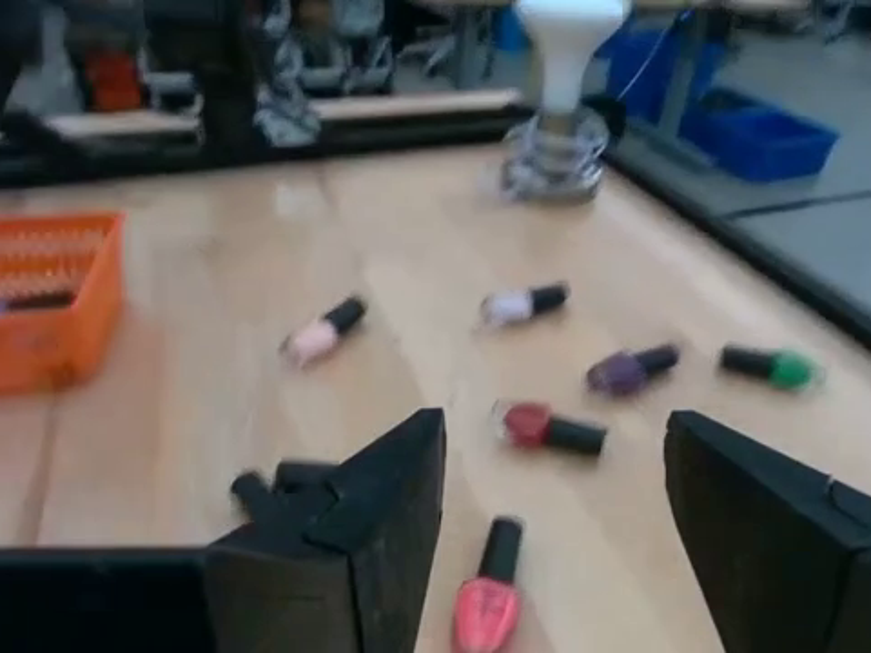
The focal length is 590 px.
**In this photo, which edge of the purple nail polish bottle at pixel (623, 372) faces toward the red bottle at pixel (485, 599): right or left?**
left

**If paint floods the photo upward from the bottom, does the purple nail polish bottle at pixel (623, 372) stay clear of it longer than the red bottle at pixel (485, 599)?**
yes

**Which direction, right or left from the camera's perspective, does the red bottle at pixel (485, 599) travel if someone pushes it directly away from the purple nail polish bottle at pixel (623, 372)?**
left

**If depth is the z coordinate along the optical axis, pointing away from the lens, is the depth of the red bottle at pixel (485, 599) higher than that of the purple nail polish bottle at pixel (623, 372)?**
no

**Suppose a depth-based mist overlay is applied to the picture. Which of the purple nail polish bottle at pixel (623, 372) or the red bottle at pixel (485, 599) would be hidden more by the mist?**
the purple nail polish bottle

